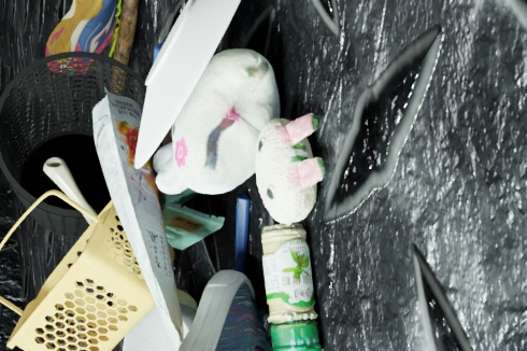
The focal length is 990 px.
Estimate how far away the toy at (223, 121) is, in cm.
90.0
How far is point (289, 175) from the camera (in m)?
0.776
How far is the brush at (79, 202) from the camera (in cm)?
118.6
